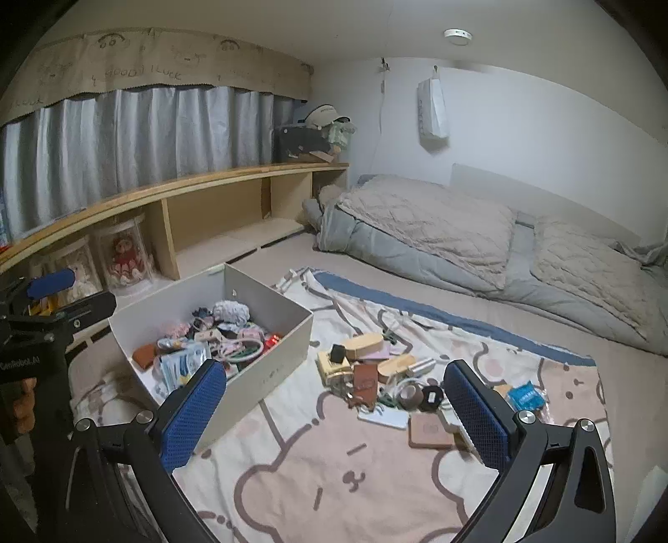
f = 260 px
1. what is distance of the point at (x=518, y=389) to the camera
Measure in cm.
~39.1 cm.
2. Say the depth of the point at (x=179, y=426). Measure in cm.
~6.5 cm.
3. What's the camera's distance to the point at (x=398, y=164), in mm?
~1178 mm.
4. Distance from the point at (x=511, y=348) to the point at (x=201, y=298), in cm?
~73.2 cm.
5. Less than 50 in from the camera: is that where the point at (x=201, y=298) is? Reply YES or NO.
YES.
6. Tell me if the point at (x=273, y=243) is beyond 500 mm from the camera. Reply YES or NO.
YES.
